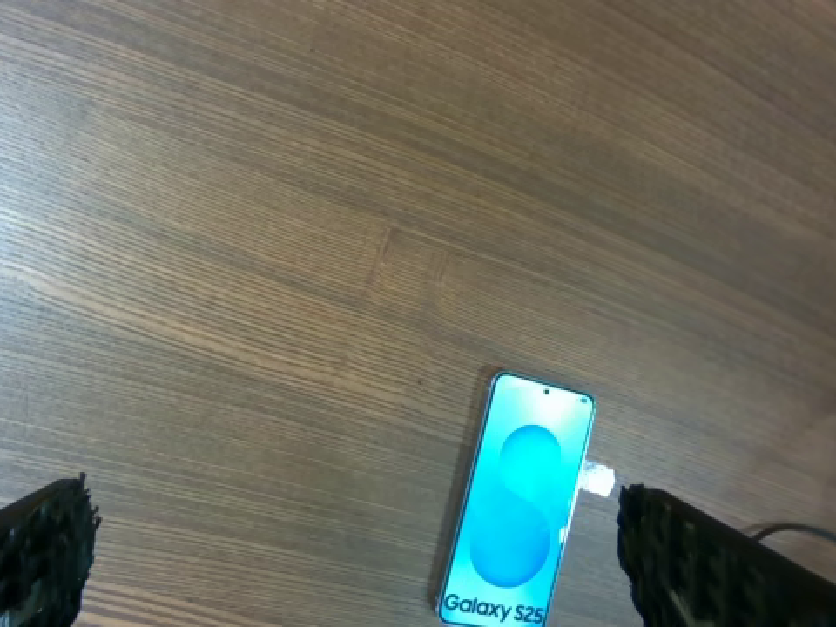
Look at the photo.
What's the horizontal offset of the phone located at (537,418) from the tool tip in this view?
Answer:
0.100 m to the right
How far should the end effector advance along its axis to be level with the phone located at (537,418)?
Answer:
About 0.200 m
